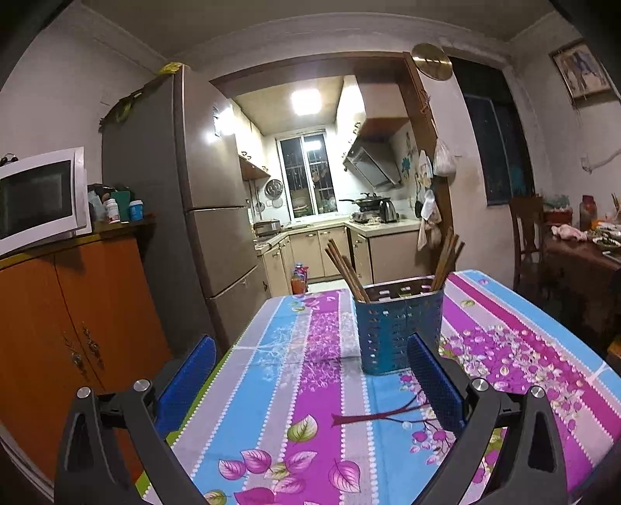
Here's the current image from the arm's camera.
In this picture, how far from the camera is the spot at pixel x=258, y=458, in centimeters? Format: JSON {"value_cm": 24}
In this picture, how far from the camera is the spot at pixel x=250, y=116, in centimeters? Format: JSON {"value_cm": 248}
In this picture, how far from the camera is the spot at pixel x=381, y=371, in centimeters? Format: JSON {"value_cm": 37}
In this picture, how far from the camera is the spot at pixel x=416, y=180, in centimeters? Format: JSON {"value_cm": 182}
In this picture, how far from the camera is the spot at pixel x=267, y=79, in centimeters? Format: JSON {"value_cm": 136}
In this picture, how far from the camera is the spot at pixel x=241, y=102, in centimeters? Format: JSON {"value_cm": 207}
